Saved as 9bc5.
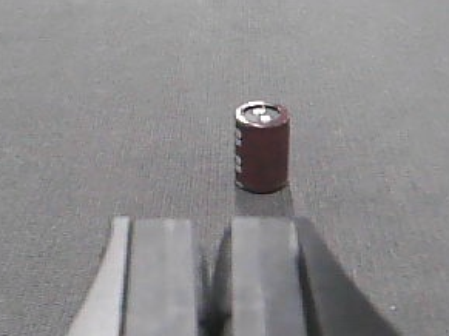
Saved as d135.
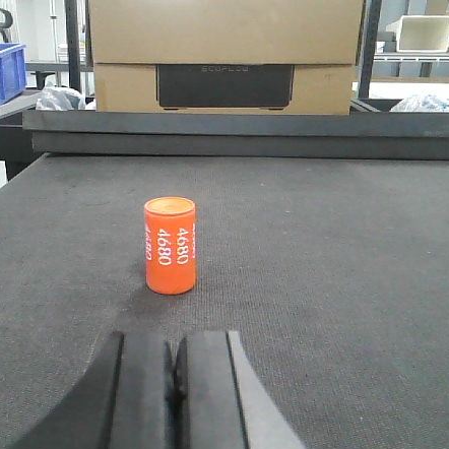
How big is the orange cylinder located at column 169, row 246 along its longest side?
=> approx. 9 centimeters
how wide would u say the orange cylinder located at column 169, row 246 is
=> approx. 4 centimeters
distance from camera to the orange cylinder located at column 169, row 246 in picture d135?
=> approx. 44 centimeters
